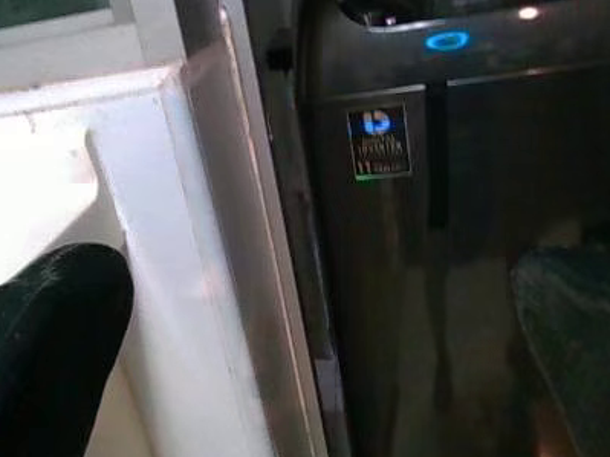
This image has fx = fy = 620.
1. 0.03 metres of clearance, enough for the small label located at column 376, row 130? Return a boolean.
False
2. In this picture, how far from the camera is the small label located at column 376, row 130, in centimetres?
46 centimetres
